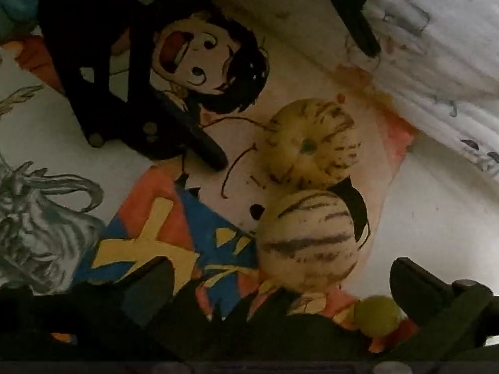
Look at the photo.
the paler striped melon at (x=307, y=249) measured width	0.045 m.
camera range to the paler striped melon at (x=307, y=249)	0.163 m.
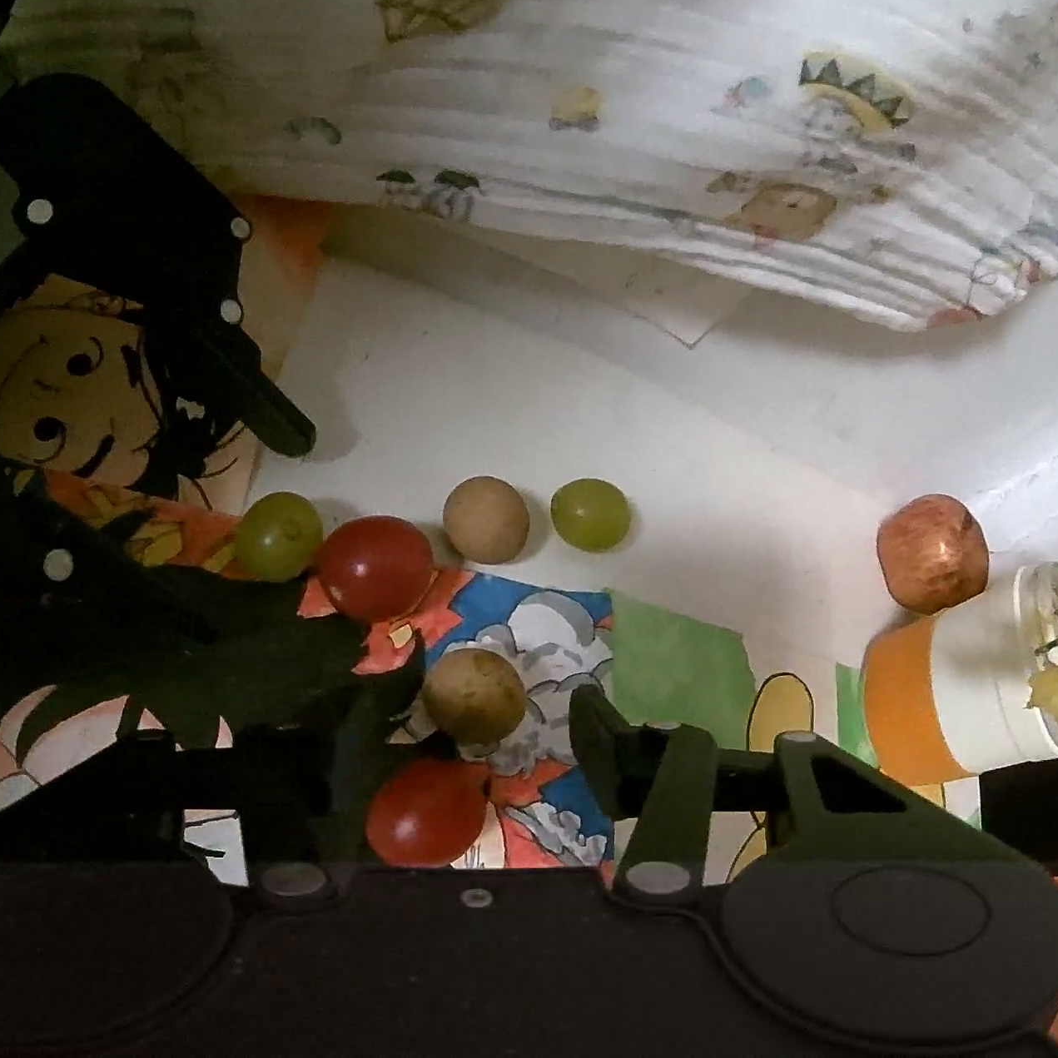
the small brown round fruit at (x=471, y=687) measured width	0.028 m.
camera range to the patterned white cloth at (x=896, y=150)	0.122 m.
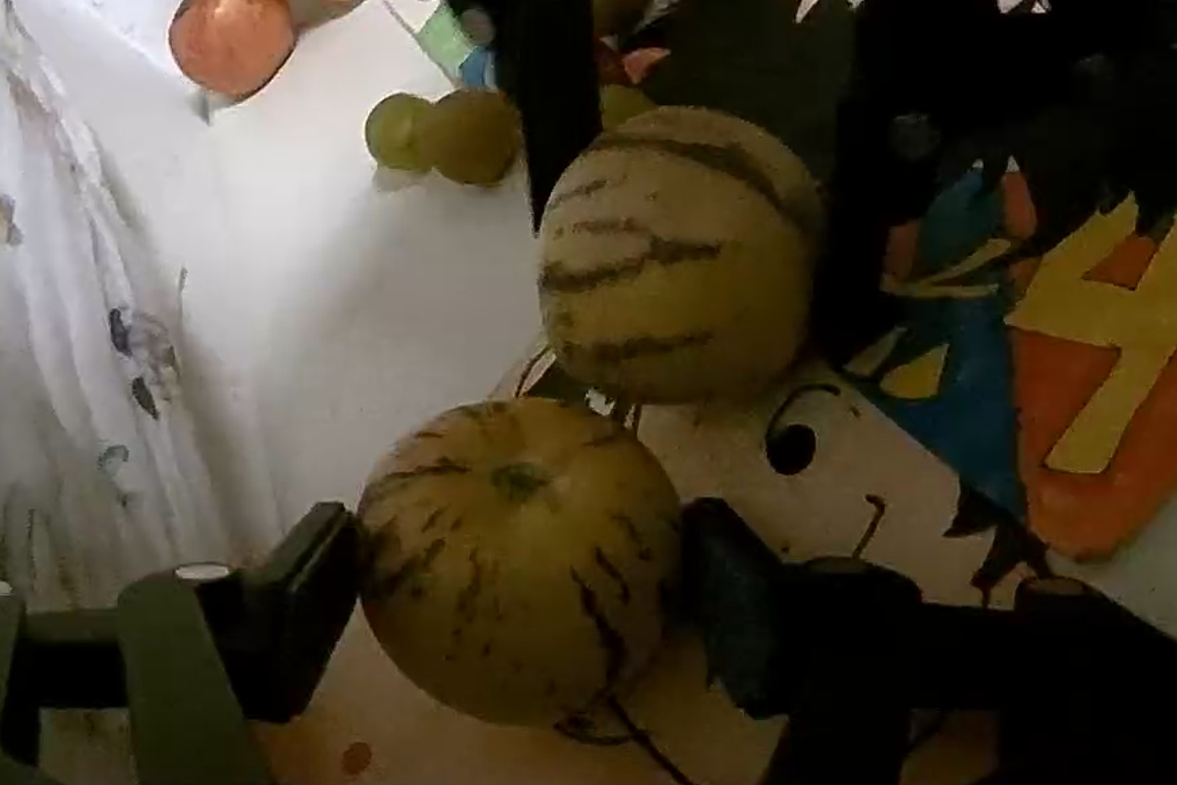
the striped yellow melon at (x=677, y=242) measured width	0.044 m.
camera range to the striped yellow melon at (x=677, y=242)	0.149 m.
